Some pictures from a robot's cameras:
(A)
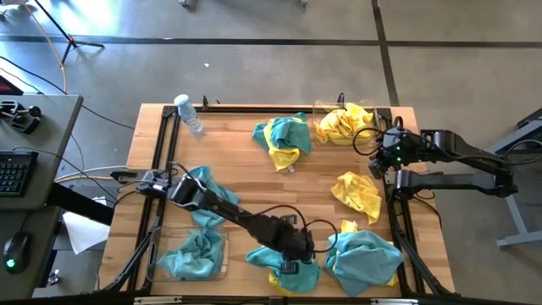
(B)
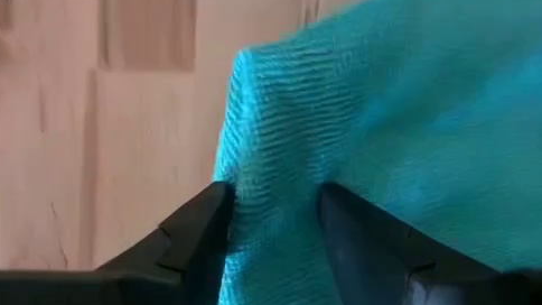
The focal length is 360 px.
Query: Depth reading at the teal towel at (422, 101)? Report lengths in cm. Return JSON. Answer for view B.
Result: {"answer_cm": 12.9}
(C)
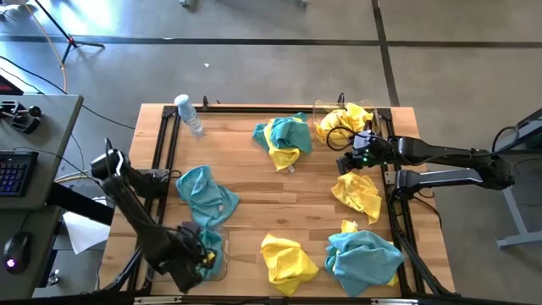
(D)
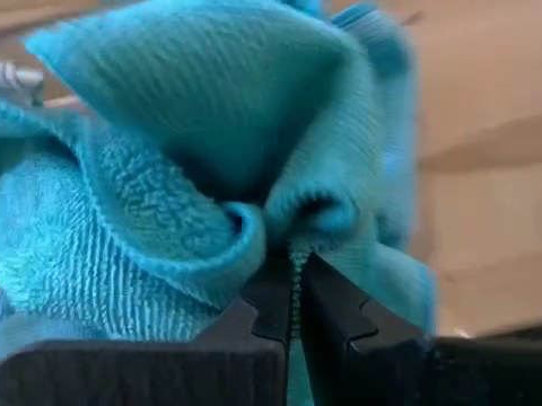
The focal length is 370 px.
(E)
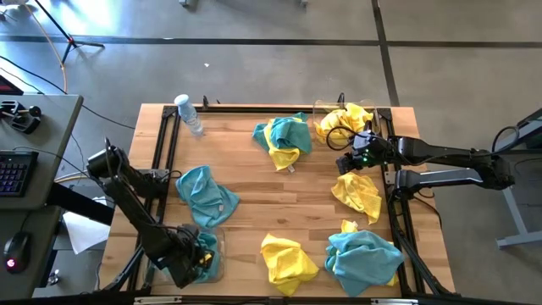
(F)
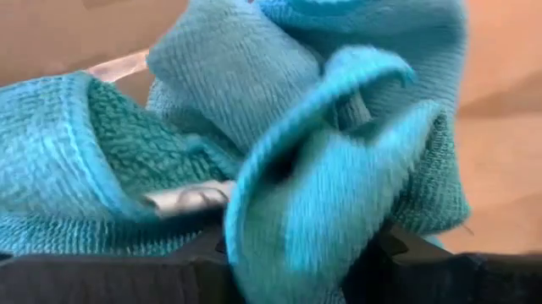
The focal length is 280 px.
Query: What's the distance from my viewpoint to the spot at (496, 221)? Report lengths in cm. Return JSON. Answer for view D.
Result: {"answer_cm": 21.9}
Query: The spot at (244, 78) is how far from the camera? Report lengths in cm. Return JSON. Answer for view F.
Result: {"answer_cm": 8.6}
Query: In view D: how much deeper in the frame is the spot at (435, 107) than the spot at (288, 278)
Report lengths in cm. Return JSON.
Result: {"answer_cm": 11.2}
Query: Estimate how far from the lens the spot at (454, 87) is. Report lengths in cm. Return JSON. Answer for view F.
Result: {"answer_cm": 9.6}
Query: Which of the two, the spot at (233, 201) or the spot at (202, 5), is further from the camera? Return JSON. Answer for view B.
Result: {"answer": "spot at (202, 5)"}
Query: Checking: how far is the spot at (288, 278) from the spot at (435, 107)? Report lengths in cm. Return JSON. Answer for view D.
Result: {"answer_cm": 15.6}
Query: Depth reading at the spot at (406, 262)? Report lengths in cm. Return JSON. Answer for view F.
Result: {"answer_cm": 5.5}
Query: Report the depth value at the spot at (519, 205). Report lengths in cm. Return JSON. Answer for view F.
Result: {"answer_cm": 18.3}
